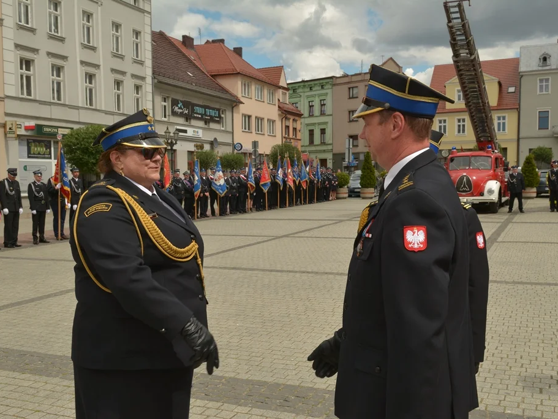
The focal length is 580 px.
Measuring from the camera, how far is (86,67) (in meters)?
28.6

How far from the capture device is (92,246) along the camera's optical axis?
92.7 inches

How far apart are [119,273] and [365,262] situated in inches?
38.4

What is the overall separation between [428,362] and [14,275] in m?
9.31

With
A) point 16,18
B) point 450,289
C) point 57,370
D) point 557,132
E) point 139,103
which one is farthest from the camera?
point 557,132

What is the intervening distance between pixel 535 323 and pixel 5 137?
2262 cm

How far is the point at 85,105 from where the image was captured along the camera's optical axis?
28428 mm

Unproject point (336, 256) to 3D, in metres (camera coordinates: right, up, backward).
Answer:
(1.13, -0.91, -11.35)

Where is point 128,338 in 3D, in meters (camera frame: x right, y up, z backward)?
(-0.64, -0.55, -2.47)

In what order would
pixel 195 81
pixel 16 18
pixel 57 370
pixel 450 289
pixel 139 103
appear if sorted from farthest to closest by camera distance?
pixel 195 81 → pixel 139 103 → pixel 16 18 → pixel 57 370 → pixel 450 289

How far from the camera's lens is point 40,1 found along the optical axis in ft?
84.4

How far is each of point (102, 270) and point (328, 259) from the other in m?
8.73

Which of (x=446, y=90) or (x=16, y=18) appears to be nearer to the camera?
(x=16, y=18)

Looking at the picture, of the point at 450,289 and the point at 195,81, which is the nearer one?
the point at 450,289

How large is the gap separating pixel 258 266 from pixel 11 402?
20.2ft

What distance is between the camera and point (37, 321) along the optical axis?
6.59m

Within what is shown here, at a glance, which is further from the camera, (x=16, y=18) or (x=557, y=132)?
(x=557, y=132)

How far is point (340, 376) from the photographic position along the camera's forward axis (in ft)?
6.96

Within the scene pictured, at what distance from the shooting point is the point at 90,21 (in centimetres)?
2924

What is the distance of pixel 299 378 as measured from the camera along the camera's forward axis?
4715 millimetres

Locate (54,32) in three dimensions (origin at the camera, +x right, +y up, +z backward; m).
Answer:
(-10.40, 8.21, -26.86)

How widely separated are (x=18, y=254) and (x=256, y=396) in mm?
9877

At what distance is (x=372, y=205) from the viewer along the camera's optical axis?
215cm
